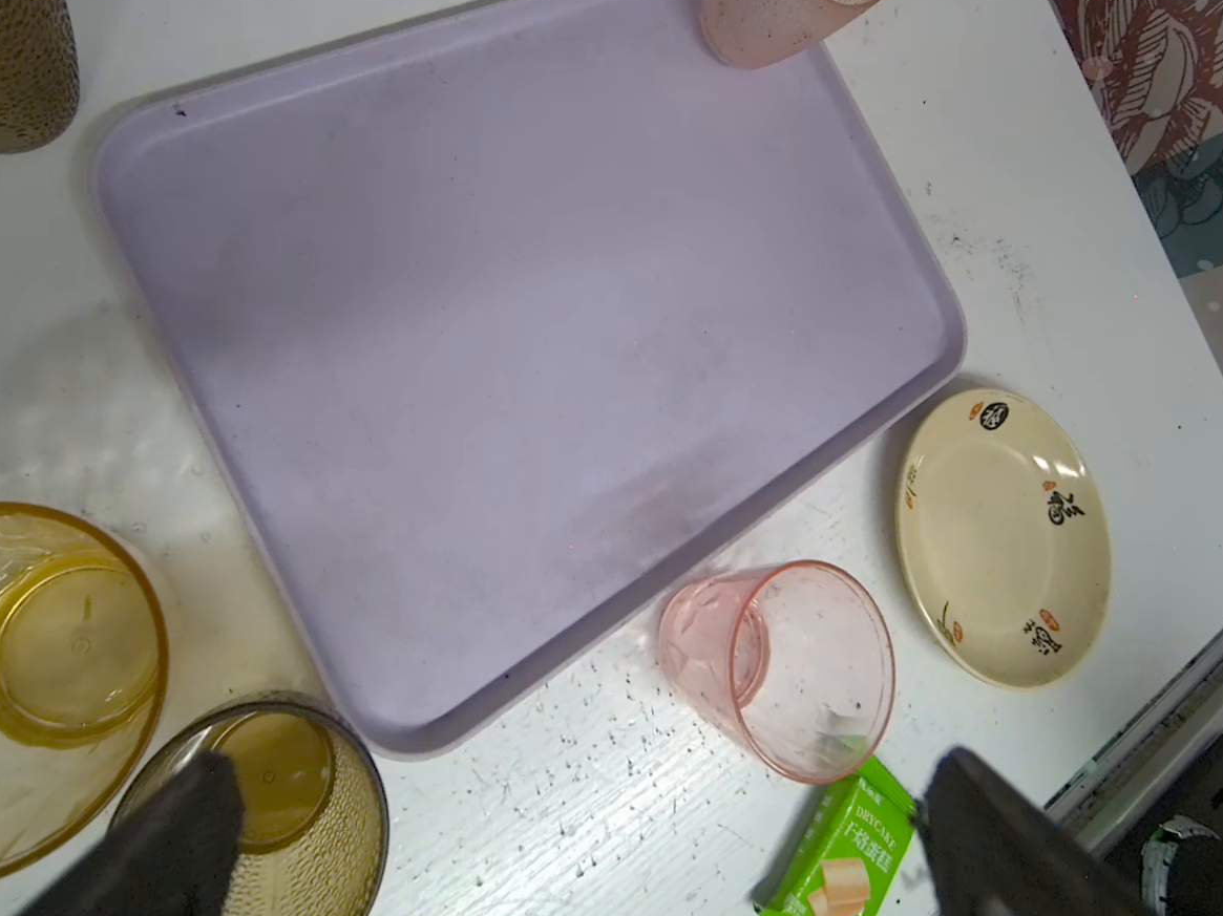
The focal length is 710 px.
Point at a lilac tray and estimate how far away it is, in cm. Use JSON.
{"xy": [538, 275], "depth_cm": 34.0}
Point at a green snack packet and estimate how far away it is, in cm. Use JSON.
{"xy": [831, 891], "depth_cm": 31.5}
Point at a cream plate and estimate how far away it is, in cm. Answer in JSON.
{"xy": [999, 524], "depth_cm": 40.4}
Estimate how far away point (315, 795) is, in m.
0.269
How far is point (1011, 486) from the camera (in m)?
0.412
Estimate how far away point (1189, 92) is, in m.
0.522
